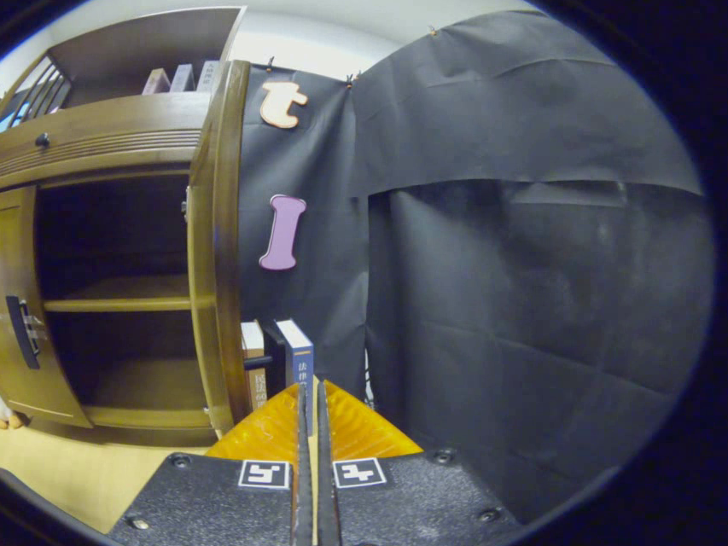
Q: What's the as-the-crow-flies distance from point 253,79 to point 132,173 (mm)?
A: about 1154 mm
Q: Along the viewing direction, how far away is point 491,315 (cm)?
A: about 62.1 cm
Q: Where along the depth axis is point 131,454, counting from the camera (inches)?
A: about 11.1 in
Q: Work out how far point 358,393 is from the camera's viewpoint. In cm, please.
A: about 132.8 cm
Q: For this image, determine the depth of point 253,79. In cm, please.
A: about 94.1 cm
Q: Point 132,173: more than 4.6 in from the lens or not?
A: yes
